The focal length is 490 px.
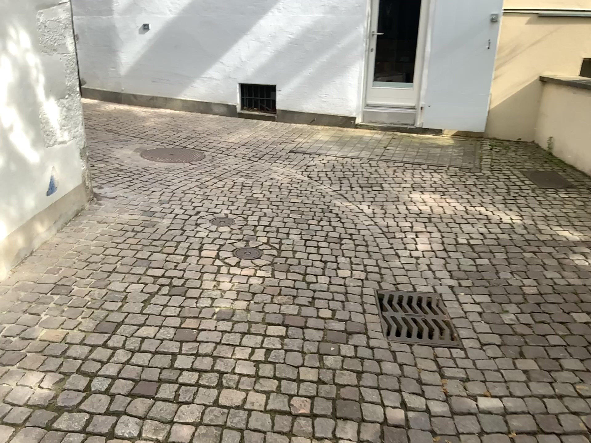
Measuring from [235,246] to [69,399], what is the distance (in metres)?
1.64

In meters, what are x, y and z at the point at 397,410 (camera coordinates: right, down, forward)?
(0.44, 0.77, 2.02)

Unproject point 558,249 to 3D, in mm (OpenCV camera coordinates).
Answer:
(1928, 197, 3537)

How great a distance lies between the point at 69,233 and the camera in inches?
137

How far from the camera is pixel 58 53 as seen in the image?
3.31m

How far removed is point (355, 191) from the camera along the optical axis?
474 centimetres

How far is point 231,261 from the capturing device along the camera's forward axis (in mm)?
3232

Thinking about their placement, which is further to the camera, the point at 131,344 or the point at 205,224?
the point at 205,224

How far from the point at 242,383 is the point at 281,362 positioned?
23 cm

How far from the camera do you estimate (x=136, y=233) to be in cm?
357

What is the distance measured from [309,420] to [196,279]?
129 centimetres

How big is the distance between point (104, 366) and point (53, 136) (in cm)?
185

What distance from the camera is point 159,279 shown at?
2945mm

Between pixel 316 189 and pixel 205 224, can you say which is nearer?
pixel 205 224

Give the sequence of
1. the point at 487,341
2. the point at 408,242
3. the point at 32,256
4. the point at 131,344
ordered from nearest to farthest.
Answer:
the point at 131,344
the point at 487,341
the point at 32,256
the point at 408,242

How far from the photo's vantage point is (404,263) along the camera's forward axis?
132 inches

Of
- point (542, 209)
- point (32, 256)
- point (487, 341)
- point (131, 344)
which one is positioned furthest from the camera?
point (542, 209)

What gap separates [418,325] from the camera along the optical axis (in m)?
2.65

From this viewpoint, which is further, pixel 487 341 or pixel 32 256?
pixel 32 256

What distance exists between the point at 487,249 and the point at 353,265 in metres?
1.04

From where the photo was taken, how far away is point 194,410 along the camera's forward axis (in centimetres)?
195

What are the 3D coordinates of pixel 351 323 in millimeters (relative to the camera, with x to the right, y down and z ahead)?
(322, 541, 2625)

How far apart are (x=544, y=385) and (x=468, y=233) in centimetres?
177
